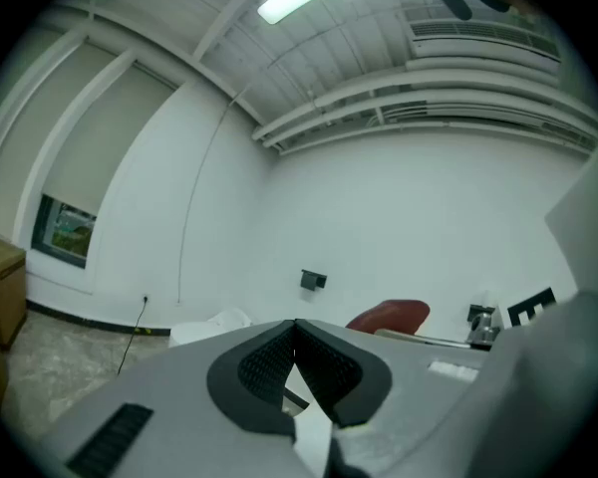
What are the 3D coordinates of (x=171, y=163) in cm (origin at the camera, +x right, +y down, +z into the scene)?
(-121.9, -73.9, 110.7)

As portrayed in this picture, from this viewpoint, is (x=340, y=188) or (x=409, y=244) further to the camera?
(x=340, y=188)

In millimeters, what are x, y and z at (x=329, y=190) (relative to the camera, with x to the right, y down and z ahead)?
(286, -456, 1371)

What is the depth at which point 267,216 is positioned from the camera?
1742 mm

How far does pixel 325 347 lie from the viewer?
0.234 ft

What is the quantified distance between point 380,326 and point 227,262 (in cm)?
177.7

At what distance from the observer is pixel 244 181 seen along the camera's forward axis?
5.773ft

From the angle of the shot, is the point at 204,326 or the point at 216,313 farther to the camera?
the point at 216,313

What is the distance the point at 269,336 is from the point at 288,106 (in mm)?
2186

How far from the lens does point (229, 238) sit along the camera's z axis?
1.666m

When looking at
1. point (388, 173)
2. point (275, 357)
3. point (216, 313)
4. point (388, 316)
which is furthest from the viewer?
point (216, 313)

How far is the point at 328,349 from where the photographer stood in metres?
0.069

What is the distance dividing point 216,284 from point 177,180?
3.880 ft

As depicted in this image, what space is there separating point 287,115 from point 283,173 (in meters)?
0.704

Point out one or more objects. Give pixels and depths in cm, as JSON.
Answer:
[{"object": "cloth", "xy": [391, 314], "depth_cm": 15.6}]

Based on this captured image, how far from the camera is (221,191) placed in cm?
155.0

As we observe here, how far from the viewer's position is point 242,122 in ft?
5.288

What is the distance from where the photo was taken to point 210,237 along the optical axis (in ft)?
4.906
